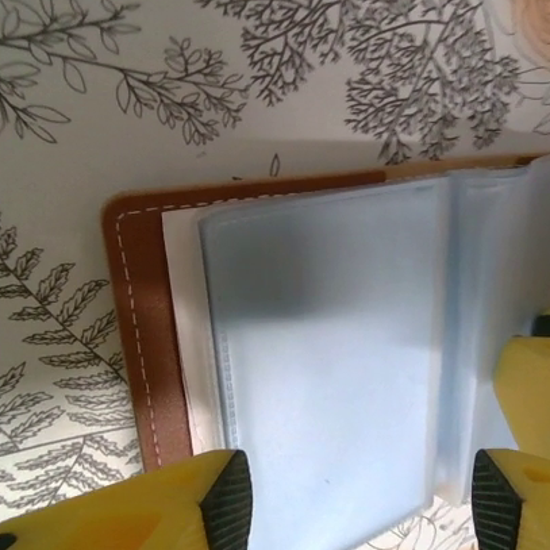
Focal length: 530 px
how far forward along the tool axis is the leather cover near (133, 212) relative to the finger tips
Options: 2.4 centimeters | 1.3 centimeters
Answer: 2.4 centimeters
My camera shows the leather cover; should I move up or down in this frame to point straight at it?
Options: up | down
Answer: up
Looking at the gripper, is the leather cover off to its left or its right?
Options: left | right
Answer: left
